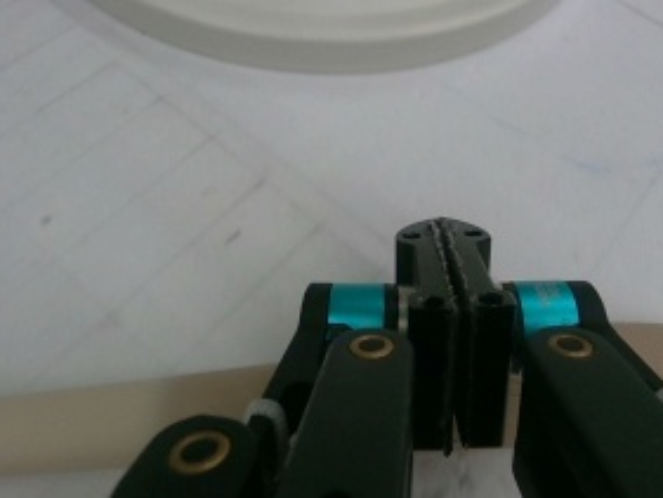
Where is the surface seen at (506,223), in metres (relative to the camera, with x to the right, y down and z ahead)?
(0.045, -0.007, 0.128)

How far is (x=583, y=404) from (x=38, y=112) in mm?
147

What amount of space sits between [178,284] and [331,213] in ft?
0.13

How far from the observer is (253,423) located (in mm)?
66

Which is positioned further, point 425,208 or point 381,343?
point 425,208

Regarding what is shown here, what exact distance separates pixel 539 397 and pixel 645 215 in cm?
9.0

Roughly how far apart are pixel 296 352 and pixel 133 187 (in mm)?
77

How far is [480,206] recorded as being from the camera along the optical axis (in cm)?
13.0

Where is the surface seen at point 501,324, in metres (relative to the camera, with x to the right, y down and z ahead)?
(0.025, 0.011, 0.073)

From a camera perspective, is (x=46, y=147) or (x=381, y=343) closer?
(x=381, y=343)

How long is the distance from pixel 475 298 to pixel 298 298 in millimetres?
54

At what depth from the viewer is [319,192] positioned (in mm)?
132

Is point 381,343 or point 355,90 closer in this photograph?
point 381,343

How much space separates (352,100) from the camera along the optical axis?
0.14 meters

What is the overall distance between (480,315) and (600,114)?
10.3 cm

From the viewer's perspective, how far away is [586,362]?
6.3cm

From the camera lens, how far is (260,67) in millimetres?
149

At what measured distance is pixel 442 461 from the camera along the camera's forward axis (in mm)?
104

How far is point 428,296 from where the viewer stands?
0.08m

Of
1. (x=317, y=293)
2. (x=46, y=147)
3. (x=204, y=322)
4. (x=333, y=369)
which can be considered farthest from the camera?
(x=46, y=147)

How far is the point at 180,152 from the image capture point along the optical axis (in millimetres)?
137

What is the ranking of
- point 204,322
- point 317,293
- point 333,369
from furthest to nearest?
point 204,322 → point 317,293 → point 333,369

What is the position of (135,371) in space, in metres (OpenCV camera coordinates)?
(-0.041, 0.026, 0.113)
